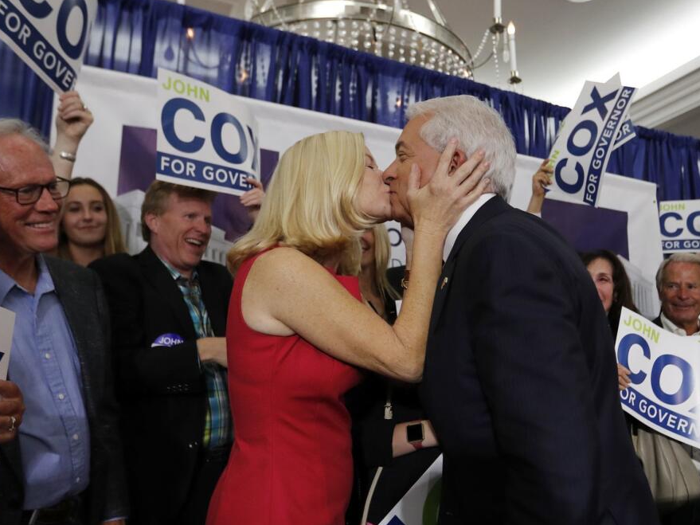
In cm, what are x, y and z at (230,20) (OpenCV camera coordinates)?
(-62, -125, 379)

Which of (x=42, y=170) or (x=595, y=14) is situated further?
(x=595, y=14)

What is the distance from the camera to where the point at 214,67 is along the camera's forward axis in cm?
377

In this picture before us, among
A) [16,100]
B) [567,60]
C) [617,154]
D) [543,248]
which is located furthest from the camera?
[567,60]

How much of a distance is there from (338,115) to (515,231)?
2912mm

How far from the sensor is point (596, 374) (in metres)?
1.14

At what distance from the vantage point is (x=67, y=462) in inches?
66.0

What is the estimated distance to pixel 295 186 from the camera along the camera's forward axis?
154 centimetres

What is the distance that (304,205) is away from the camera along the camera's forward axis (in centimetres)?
151

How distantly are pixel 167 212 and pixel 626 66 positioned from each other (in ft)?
15.2

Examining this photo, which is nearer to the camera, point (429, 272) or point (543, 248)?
point (543, 248)

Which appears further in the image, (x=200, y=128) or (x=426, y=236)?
(x=200, y=128)

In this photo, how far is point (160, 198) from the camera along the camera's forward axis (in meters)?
2.58

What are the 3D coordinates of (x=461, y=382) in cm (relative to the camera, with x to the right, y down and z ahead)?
(18, 19, 114)

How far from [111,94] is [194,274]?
1.09 metres

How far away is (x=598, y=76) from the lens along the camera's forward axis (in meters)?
6.04

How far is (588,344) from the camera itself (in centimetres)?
114

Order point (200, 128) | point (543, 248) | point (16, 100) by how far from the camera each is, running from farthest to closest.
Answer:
point (16, 100)
point (200, 128)
point (543, 248)

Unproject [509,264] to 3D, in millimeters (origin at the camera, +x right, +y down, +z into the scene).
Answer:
(237, 2, 1067)

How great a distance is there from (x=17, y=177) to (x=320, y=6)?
1.55m

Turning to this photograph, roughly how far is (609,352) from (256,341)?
662 mm

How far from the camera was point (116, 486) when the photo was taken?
1845mm

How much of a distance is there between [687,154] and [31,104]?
14.3 ft
